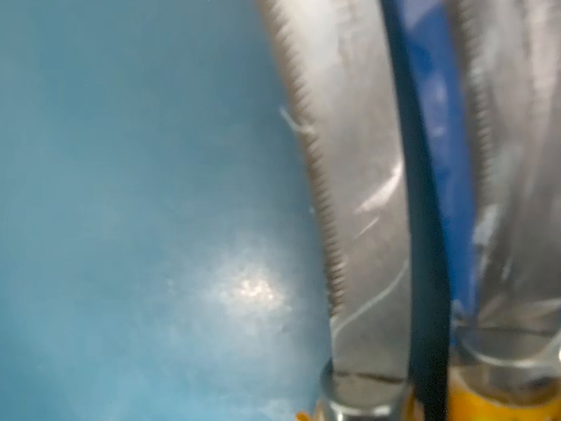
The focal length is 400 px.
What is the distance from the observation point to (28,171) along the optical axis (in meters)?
0.091

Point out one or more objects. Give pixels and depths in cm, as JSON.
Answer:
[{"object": "dark teal tray", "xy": [14, 206], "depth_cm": 9.5}]

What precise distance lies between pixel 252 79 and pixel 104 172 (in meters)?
0.035

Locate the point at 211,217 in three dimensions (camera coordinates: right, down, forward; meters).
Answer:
(-0.012, 0.002, 0.082)

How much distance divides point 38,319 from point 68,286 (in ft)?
0.046

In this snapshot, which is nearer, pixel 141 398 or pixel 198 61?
pixel 198 61

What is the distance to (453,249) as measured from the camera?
0.065m

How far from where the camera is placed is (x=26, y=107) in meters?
0.086

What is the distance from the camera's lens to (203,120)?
76 mm

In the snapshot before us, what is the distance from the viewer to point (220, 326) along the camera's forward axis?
0.297ft

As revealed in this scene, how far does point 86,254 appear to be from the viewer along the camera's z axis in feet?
0.309

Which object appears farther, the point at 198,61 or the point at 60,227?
the point at 60,227

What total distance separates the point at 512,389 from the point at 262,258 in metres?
0.051

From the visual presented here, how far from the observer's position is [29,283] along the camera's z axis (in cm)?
10.2

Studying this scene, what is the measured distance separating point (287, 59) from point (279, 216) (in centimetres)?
2.6

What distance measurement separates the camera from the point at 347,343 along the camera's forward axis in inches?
2.83

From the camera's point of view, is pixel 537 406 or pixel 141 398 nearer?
pixel 537 406

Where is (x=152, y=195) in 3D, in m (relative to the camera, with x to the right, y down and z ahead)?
(-0.023, -0.002, 0.084)
